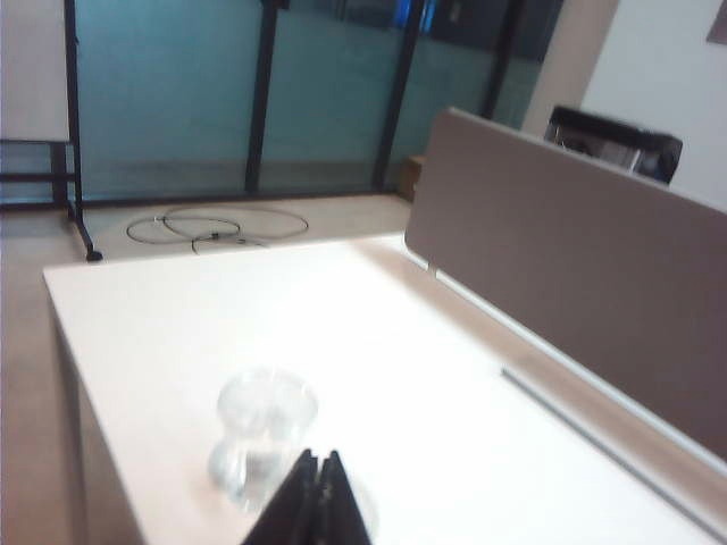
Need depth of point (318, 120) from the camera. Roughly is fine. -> Roughly 3.29 m.
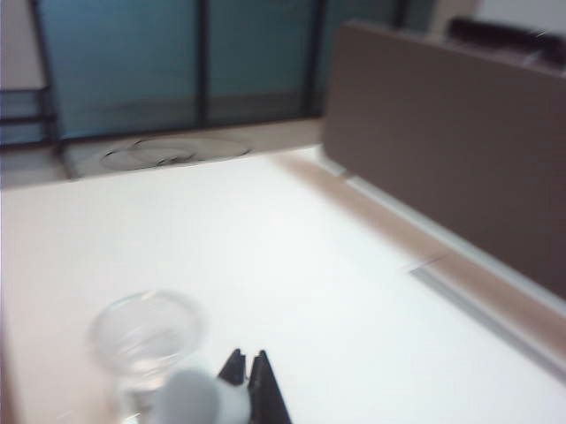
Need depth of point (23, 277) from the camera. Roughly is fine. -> Roughly 0.56 m.
